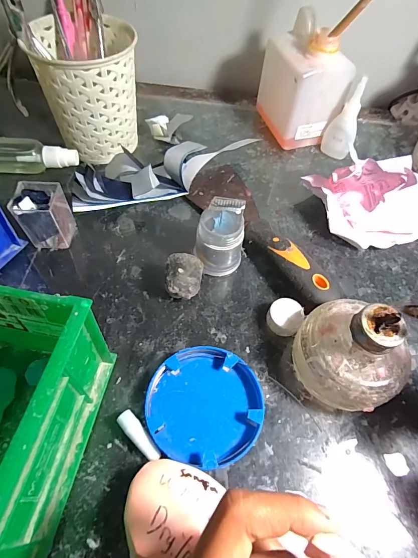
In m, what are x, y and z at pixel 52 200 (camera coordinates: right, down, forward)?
(-0.129, -0.064, 0.276)

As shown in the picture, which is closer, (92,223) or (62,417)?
(62,417)

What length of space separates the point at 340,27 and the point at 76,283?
346 millimetres

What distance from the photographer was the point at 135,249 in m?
0.32

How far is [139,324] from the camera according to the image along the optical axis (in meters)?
0.28

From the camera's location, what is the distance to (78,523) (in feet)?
0.67

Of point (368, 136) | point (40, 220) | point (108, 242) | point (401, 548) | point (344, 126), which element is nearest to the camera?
point (401, 548)

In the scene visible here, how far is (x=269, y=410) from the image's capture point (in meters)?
0.25

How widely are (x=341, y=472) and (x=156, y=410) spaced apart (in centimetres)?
13.4

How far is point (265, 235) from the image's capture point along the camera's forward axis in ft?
1.02

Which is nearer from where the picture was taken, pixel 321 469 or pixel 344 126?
pixel 321 469

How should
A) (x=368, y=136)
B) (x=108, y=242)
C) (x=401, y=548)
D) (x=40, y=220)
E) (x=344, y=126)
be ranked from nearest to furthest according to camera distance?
(x=401, y=548), (x=40, y=220), (x=108, y=242), (x=344, y=126), (x=368, y=136)

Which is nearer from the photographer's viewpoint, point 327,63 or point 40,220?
point 40,220

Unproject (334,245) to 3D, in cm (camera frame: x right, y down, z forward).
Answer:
(12.7, -3.4, 33.9)

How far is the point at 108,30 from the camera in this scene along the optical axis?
13.46 inches

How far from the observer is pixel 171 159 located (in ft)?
1.15

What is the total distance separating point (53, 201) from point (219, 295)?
0.16 metres

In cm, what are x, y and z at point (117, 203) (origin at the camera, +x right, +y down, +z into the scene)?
(-9.4, -7.8, 34.6)

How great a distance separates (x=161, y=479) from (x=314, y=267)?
194mm

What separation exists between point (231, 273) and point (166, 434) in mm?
146

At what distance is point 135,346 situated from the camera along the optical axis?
267mm

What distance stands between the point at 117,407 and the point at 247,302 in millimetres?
134

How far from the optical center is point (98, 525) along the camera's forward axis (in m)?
0.20
